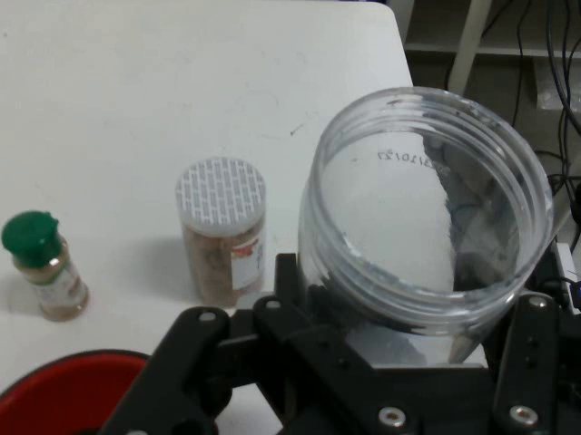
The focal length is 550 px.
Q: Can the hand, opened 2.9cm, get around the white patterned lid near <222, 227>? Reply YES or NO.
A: NO
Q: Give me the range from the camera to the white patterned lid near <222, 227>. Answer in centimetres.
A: 37cm
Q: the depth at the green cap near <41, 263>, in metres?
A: 0.39m
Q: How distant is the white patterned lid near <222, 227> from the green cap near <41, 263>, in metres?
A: 0.13m
